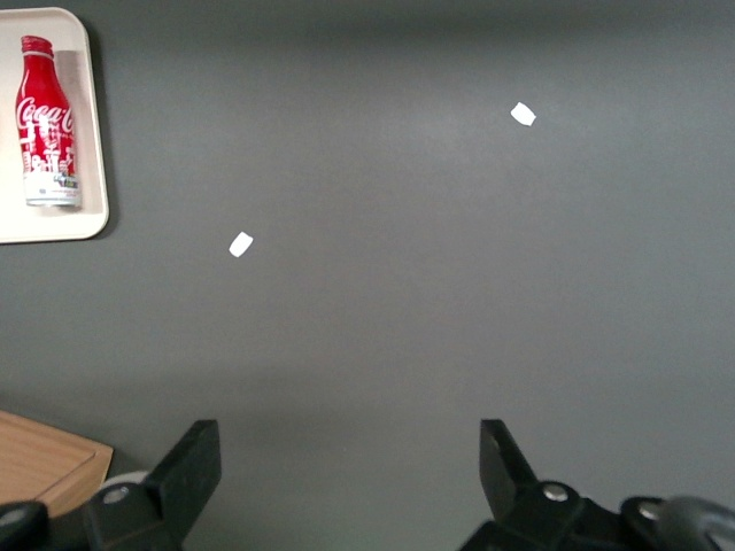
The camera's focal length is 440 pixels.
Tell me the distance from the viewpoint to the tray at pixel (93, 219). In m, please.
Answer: 0.54 metres, roughly.
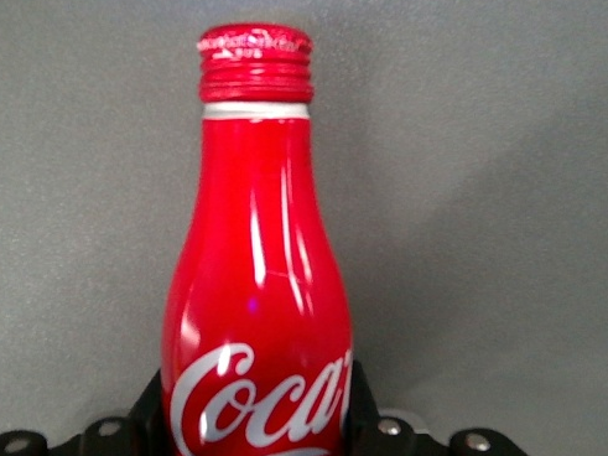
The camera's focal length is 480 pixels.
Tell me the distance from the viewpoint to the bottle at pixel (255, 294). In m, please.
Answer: 0.11 metres, roughly.
